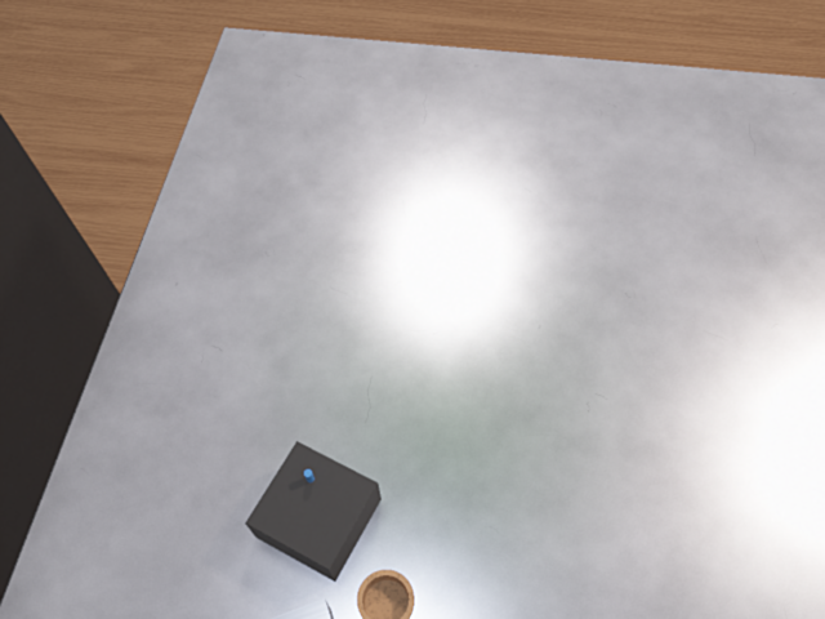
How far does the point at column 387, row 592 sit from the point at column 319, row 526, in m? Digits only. 0.061
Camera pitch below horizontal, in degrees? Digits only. 60
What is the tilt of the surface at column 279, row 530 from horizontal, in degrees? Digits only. 0
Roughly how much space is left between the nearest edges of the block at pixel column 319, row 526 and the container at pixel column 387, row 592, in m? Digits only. 0.017
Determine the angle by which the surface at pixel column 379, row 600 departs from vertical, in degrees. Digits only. 90
